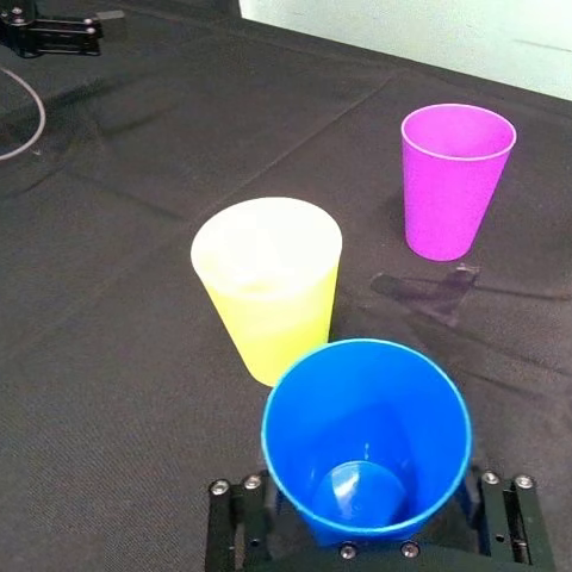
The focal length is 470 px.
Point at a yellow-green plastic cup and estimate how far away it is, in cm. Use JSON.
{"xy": [267, 253], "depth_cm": 23.1}
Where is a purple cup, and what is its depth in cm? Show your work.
Pixel: (455, 143)
Opposite edges: (458, 104), (458, 256)
Size in pixels = 256 − 104 = 152 px
Physical size ≈ 9.4 cm
Depth = focal length × physical size ÷ size in pixels = 470 × 9.4 ÷ 152 = 29.1 cm
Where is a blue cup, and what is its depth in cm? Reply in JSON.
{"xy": [365, 431], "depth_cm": 18.5}
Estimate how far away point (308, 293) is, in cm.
18.9
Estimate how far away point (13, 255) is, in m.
0.32
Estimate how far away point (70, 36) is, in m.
0.33
